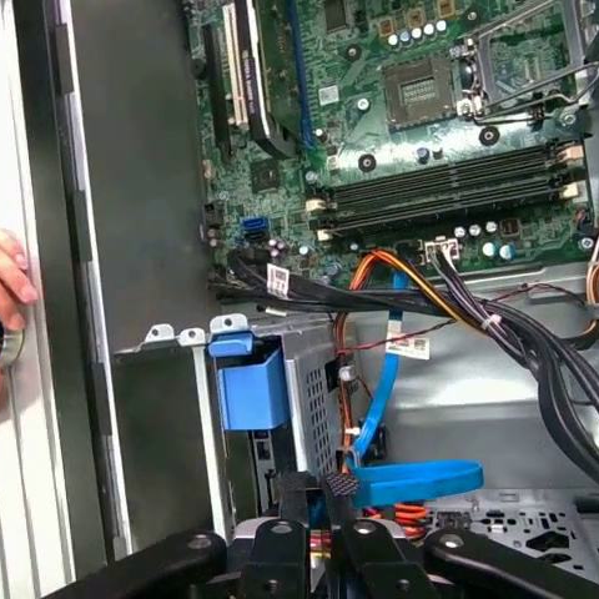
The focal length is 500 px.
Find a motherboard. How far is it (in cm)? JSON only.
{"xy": [412, 127], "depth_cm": 31.5}
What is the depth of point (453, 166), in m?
0.30
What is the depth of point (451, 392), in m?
0.33
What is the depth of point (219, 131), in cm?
35.6
